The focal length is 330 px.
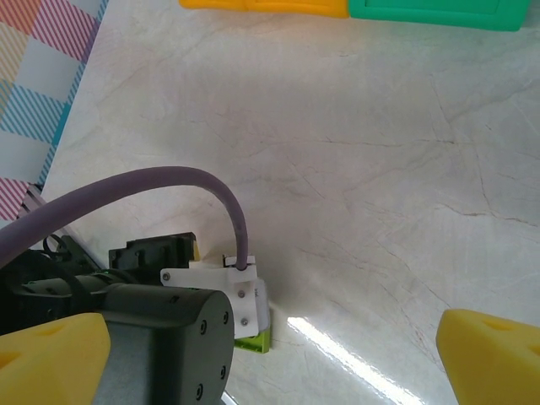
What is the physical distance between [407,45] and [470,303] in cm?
20.1

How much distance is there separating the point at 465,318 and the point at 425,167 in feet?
0.61

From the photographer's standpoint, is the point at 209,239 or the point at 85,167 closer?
the point at 209,239

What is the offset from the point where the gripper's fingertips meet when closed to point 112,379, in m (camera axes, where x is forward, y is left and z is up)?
(0.032, 0.060, -0.032)

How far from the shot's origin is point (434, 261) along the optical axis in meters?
0.23

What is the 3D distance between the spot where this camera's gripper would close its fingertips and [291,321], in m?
0.21

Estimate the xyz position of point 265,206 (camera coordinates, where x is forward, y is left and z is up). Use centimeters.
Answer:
(32.3, 0.1, -0.2)

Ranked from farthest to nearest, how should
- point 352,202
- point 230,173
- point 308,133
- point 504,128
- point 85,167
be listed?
1. point 85,167
2. point 230,173
3. point 308,133
4. point 352,202
5. point 504,128

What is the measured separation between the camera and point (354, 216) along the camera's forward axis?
0.27m

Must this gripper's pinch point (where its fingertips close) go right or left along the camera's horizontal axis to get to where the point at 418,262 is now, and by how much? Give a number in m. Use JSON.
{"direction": "right", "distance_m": 0.108}

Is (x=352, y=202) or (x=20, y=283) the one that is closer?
(x=20, y=283)

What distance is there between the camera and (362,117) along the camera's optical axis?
11.03 inches

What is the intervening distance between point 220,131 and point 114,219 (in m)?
0.22

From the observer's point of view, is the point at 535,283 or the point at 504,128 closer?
the point at 535,283

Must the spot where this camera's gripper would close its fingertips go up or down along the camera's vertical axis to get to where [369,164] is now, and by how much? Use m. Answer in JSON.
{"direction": "up", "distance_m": 0.067}

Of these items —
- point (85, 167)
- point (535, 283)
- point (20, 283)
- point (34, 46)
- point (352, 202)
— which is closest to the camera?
point (20, 283)

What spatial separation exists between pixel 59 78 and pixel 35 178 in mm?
204

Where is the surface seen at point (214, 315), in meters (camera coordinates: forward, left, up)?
(0.158, 0.025, -0.053)

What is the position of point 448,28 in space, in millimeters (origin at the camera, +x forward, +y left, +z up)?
(251, -140, 134)

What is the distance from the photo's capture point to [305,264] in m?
0.29

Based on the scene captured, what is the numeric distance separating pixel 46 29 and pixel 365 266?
2.234 feet

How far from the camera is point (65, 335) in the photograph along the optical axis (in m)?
0.08

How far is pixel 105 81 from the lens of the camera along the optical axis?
0.55 meters

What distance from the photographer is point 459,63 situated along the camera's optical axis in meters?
0.24

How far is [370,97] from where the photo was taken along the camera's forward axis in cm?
27.8

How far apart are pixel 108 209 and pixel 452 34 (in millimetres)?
459

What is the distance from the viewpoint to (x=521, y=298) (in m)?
0.20
